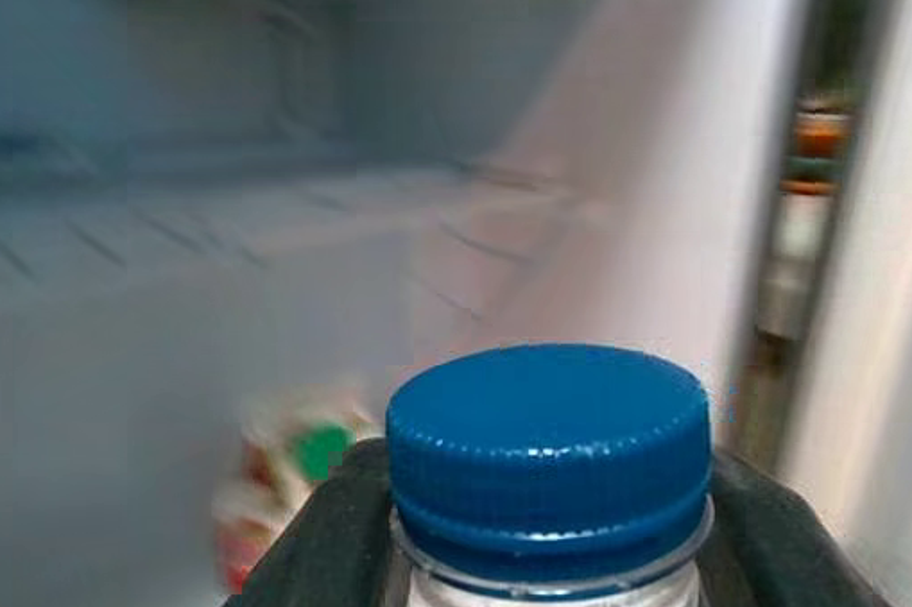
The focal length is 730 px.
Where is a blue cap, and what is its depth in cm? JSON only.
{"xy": [547, 441], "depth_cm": 6.1}
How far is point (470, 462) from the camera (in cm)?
6.1
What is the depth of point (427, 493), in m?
0.065
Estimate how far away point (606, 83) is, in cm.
36.1
